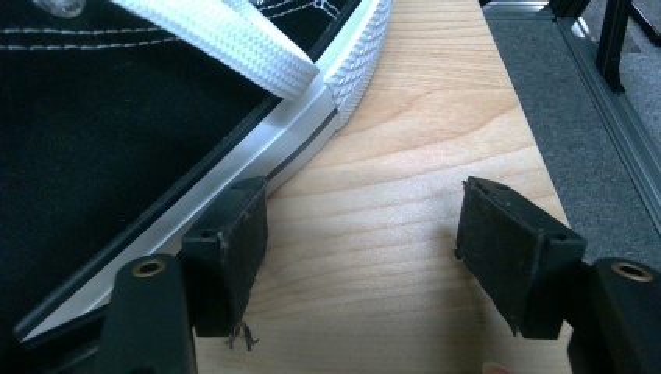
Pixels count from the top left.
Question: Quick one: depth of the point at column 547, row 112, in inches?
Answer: 37.4

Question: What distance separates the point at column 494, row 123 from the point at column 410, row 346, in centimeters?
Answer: 8.9

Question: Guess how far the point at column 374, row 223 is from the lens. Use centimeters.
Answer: 11.1

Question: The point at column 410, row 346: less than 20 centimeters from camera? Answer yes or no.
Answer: yes

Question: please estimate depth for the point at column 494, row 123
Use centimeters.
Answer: 13.2

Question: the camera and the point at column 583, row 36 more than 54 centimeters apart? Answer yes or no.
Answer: yes

